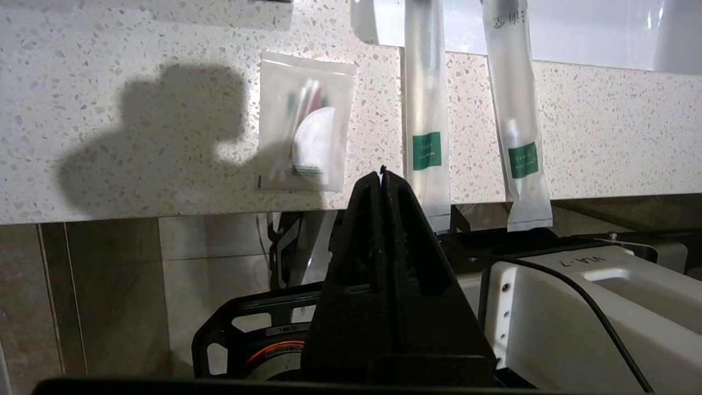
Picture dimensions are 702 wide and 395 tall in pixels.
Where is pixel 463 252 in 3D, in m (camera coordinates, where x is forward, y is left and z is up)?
(0.425, -0.133, -0.061)

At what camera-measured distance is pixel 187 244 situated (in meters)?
1.151

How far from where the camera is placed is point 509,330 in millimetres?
415

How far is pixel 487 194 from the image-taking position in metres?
0.332

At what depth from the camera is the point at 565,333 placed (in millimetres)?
346

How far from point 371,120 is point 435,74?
0.060 meters

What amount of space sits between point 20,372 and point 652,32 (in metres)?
0.986

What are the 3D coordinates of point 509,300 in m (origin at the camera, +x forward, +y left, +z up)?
(0.403, -0.180, -0.112)

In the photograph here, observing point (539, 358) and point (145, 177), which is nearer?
point (145, 177)

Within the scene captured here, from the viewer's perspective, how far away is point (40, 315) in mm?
492

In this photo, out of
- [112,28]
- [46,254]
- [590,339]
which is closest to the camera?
[112,28]

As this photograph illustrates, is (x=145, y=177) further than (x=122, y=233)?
No

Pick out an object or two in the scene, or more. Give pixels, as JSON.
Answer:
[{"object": "square clear packet", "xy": [305, 121]}]

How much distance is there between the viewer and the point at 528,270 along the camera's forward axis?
38.7 cm

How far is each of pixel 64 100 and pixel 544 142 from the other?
1.249 feet

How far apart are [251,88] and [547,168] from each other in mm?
280

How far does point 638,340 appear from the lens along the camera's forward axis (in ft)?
0.930

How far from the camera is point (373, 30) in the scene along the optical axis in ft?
0.883
